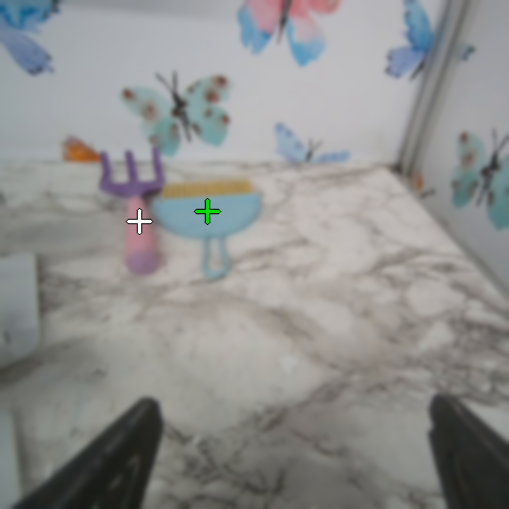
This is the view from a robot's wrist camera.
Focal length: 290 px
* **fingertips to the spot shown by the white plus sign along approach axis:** 8 inches
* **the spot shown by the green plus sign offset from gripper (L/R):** left 4 inches
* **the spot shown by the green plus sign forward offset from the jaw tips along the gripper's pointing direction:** 10 inches
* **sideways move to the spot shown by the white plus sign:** left 6 inches
